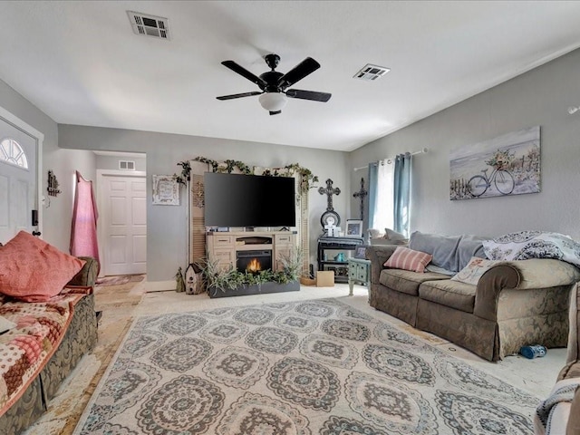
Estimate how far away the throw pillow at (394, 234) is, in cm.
402.0
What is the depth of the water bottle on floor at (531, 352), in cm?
211.5
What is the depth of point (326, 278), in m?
4.676
